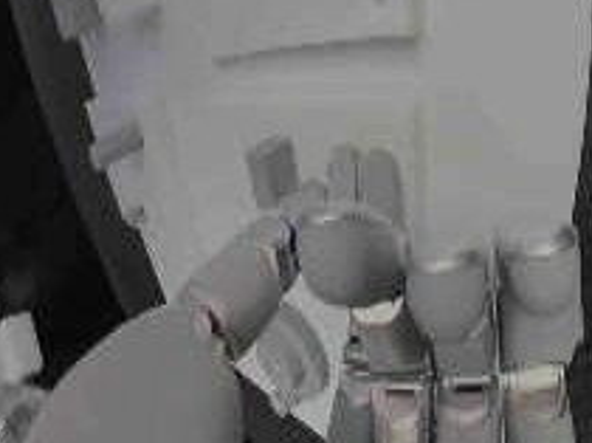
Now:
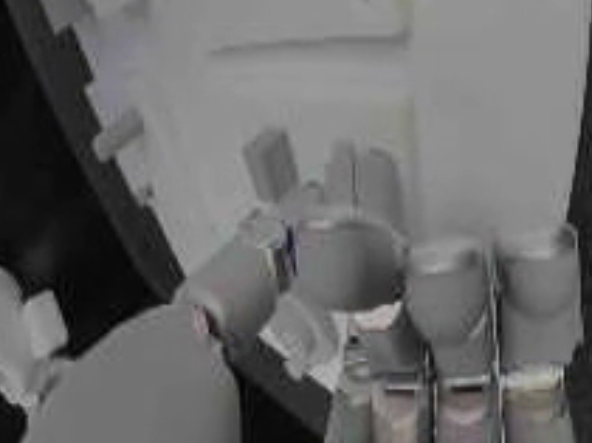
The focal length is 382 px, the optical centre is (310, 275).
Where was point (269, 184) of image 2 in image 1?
[270, 189]
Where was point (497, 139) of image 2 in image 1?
[502, 141]
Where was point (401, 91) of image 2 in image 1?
[409, 95]
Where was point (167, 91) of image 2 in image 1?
[169, 104]
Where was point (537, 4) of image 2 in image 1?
[542, 7]
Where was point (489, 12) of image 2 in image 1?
[496, 16]
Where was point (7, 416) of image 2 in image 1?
out of view
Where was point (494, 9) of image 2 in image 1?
[502, 13]
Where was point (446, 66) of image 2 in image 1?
[454, 69]
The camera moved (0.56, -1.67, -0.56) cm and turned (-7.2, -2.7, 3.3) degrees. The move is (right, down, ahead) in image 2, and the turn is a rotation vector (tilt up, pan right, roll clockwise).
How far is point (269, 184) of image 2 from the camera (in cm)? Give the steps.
In image 1: (270, 189)
Lens distortion: too large to triangulate
Depth by eye ≈ 15.5 cm
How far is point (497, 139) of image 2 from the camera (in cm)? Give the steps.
In image 1: (502, 141)
Lens distortion: too large to triangulate
Depth by eye ≈ 10.4 cm
